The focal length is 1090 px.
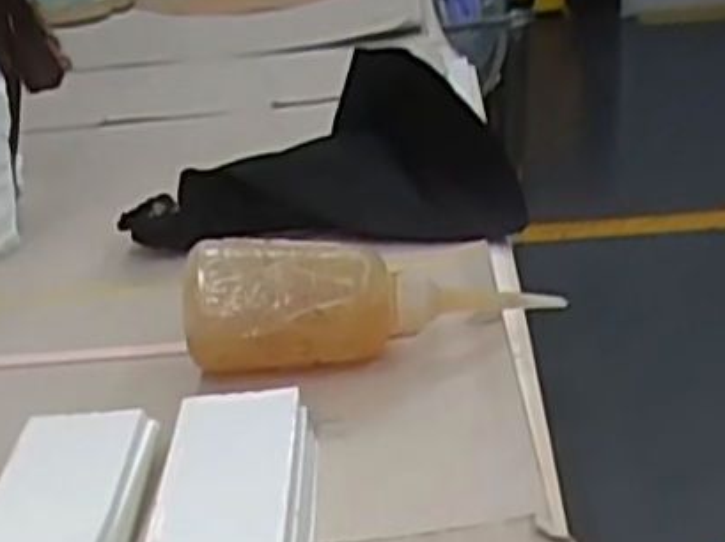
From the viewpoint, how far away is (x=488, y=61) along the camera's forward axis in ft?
9.212

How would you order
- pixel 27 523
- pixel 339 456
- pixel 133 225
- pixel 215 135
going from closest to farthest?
pixel 27 523 < pixel 339 456 < pixel 133 225 < pixel 215 135

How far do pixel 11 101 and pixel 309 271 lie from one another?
28.1 centimetres

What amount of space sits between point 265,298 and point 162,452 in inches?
3.46

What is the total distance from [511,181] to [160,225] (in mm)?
283

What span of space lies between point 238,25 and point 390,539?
2.995ft

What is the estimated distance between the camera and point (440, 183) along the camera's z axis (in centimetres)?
81.6

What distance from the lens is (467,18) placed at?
2695mm

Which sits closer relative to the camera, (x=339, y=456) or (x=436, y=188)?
(x=339, y=456)

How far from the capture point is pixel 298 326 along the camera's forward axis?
1.725 ft

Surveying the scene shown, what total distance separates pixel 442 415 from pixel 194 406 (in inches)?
4.50

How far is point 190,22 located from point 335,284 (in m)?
0.856

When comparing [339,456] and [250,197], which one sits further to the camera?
[250,197]

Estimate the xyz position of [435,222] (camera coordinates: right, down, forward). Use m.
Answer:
(0.055, -0.037, 0.835)

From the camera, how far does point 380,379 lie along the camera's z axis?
1.778ft

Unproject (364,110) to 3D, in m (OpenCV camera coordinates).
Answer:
(0.001, -0.113, 0.774)

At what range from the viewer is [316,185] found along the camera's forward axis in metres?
0.758

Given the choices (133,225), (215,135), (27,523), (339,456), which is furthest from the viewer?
(215,135)

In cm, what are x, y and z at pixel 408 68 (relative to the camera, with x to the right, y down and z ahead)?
(3.2, -14.0, 76.4)

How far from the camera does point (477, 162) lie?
827 mm

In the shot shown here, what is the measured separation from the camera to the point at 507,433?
0.481 meters

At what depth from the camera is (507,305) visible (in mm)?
555

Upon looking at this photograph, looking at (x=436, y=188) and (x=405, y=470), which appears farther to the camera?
(x=436, y=188)
